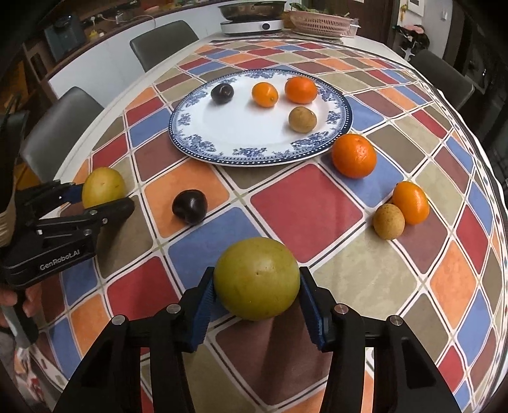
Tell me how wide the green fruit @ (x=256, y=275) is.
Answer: 47 millimetres
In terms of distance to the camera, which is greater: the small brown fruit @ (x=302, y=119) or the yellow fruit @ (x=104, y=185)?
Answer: The small brown fruit
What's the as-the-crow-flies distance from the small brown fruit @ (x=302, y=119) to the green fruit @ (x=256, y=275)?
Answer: 143 millimetres
